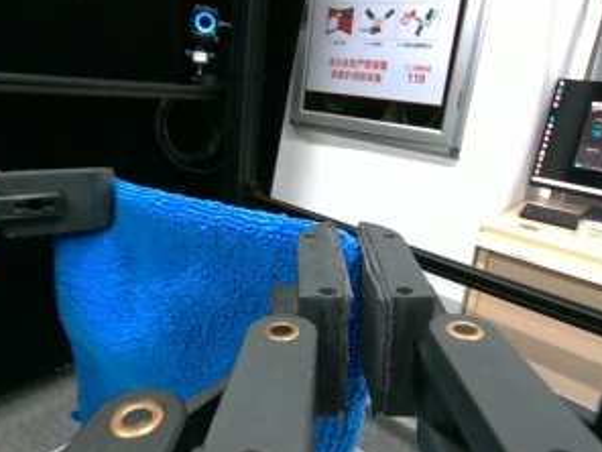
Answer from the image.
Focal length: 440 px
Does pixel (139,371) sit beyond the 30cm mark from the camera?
nope
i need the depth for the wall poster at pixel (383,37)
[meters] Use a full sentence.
In camera coordinates, the wall poster at pixel (383,37) has a depth of 1.320m.
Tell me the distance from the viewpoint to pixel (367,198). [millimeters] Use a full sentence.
The z-distance from the camera to pixel (367,198) is 1466mm.
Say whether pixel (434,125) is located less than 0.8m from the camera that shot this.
nope
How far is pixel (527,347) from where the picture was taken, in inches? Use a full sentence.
Pixel (527,347) has a depth from the camera of 49.9in.
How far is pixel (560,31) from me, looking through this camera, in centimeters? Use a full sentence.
From where the picture was taken, pixel (560,31) is about 136.2cm away.
